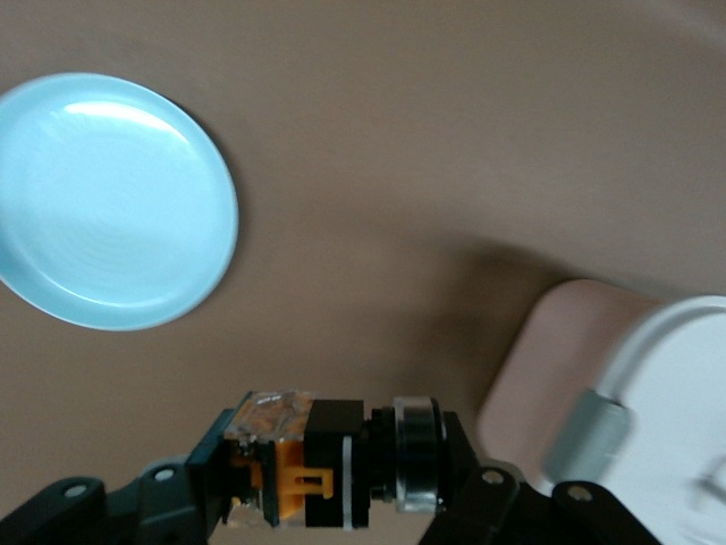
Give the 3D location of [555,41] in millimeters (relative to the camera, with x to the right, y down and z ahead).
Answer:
(153, -191, 353)

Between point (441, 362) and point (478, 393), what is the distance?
5.3 centimetres

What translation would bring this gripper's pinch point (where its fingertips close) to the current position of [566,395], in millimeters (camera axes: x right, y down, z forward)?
(153, 22, 147)

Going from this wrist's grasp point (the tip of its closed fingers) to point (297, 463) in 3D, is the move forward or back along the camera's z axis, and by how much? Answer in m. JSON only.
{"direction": "back", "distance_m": 0.041}

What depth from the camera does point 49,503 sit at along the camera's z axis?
9.8cm

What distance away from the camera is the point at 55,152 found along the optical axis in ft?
1.031

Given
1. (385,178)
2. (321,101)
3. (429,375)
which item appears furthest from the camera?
(429,375)

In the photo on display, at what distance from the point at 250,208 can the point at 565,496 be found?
0.305 meters

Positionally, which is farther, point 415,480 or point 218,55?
point 218,55

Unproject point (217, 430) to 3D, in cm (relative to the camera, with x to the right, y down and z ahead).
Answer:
(-4.7, 4.8, 13.8)

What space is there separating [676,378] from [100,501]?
1.005 ft

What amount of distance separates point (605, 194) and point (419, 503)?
36.4cm

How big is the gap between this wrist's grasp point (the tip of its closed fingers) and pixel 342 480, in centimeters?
4.3

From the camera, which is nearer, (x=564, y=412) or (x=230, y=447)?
(x=230, y=447)

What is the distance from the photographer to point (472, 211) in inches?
15.00

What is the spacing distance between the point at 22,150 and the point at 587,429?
424 mm

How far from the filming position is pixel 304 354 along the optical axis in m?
0.392

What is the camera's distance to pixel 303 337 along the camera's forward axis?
1.270ft

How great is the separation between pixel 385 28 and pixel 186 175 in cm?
18.7

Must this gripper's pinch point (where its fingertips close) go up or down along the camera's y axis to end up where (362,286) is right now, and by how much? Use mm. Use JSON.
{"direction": "up", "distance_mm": 54}

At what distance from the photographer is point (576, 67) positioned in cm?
36.1

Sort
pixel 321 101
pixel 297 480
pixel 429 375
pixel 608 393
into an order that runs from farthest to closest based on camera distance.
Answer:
pixel 429 375, pixel 321 101, pixel 608 393, pixel 297 480

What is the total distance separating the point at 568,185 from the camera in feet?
1.274

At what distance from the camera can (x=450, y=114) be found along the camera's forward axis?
1.167 ft

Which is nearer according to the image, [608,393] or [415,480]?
[415,480]

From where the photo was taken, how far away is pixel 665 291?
0.433m

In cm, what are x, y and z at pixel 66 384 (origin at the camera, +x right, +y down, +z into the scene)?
(-25.1, 8.9, 36.5)
